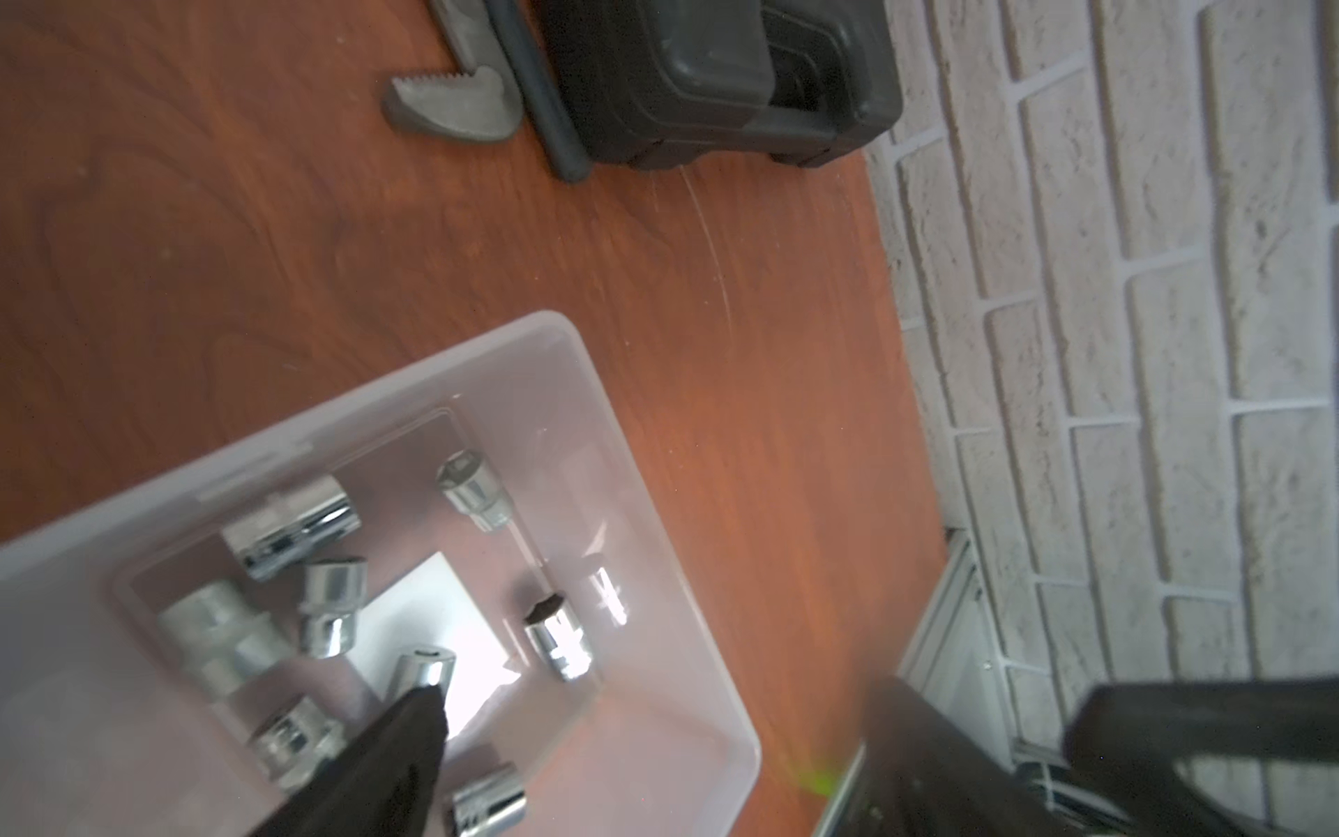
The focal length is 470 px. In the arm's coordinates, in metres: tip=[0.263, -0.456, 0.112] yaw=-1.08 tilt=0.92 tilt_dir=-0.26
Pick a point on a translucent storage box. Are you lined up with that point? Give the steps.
Translucent storage box: pixel (630, 745)
Going straight down, the gripper lands at: (481, 616)
Offset right in the image ≈ 0.044 m
Offset up in the image ≈ -0.041 m
Image right, in the arm's axes = (cos(yaw), sin(yaw)) = (cos(-1.08), sin(-1.08)) = (0.471, -0.882)
Image up, in the arm's axes = (-sin(yaw), cos(yaw)) = (0.882, 0.471)
Move = offset right × image right + offset up × image up = 0.044 × (0.471, -0.882) + (-0.041) × (0.882, 0.471) = (-0.015, -0.058) m
Target = tip + move = (0.263, -0.456) + (-0.015, -0.058) = (0.248, -0.514) m
Length of the move = √((-0.015)² + (-0.058)²) = 0.060 m
Lined up (within 0.02 m)? 0.060 ≥ 0.02, so no
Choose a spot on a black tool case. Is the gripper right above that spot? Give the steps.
Black tool case: pixel (685, 79)
Going straight down, the gripper lands at: (481, 616)
Offset right in the image ≈ 0.036 m
Offset up in the image ≈ 0.173 m
Image right, in the arm's axes = (cos(yaw), sin(yaw)) = (cos(-1.08), sin(-1.08)) = (0.471, -0.882)
Image up, in the arm's axes = (-sin(yaw), cos(yaw)) = (0.882, 0.471)
Move = offset right × image right + offset up × image up = 0.036 × (0.471, -0.882) + 0.173 × (0.882, 0.471) = (0.170, 0.050) m
Target = tip + move = (0.263, -0.456) + (0.170, 0.050) = (0.433, -0.406) m
Length of the move = √(0.170² + 0.050²) = 0.177 m
Lined up (within 0.02 m)? 0.177 ≥ 0.02, so no
